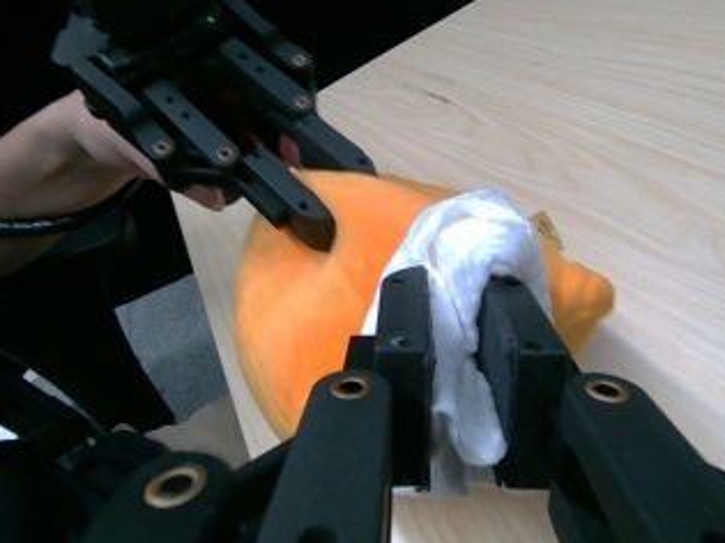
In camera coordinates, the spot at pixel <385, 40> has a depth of 69.8 centimeters.
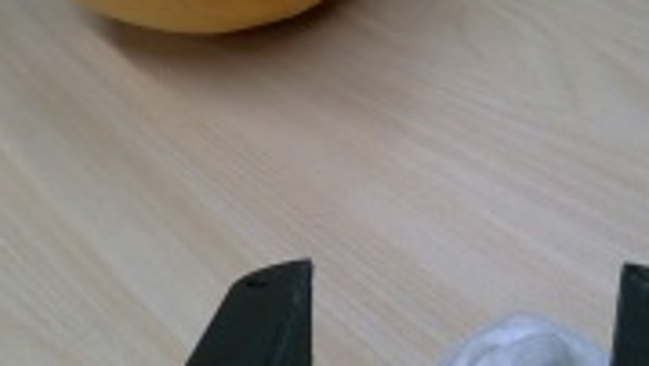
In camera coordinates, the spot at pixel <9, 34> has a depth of 32.9 centimeters.
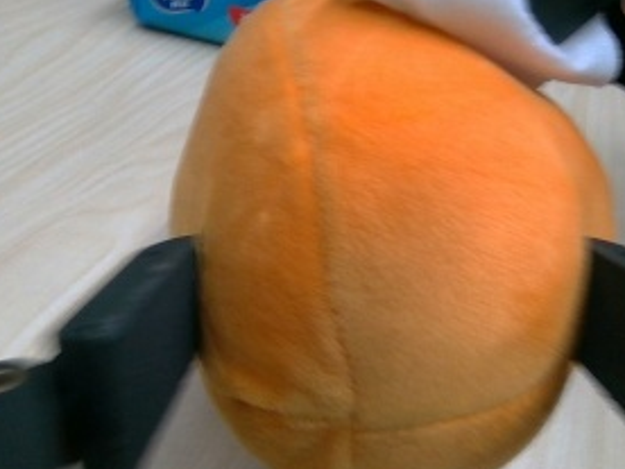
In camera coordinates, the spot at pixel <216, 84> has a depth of 9.1 centimeters.
